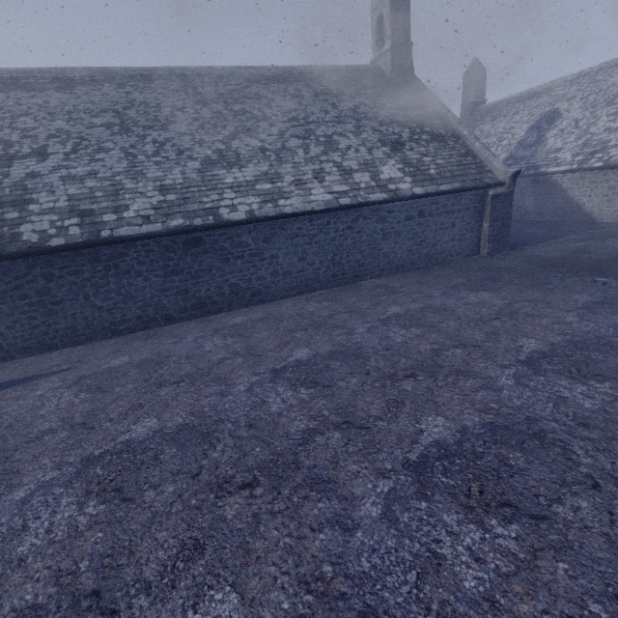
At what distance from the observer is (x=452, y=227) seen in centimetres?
1257

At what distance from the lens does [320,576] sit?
288 centimetres

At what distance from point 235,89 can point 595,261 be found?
15338 millimetres

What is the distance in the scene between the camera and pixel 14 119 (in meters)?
10.5

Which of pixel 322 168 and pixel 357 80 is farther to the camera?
pixel 357 80

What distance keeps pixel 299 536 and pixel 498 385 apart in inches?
154

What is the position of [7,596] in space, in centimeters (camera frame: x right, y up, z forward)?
(-298, -283, 305)

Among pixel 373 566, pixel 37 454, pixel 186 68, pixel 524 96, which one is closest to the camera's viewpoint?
pixel 373 566

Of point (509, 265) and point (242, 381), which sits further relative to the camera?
point (509, 265)

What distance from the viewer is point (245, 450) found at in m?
4.46

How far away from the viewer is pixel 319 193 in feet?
34.9

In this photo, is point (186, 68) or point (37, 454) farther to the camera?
point (186, 68)

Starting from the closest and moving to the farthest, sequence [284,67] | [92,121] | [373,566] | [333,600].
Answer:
[333,600]
[373,566]
[92,121]
[284,67]

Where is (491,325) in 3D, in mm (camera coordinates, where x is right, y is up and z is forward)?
(4231, -391, 7145)

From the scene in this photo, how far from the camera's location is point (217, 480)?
4.04 meters

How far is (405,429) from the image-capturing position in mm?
4477

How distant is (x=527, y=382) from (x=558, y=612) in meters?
3.34

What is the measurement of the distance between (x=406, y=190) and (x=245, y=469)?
421 inches

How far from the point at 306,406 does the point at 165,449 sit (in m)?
2.26

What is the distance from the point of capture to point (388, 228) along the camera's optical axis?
1159 centimetres

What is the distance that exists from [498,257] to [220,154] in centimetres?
1154

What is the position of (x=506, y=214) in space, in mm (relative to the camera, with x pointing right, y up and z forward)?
(8233, 3925, 12883)

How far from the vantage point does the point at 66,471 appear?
451cm
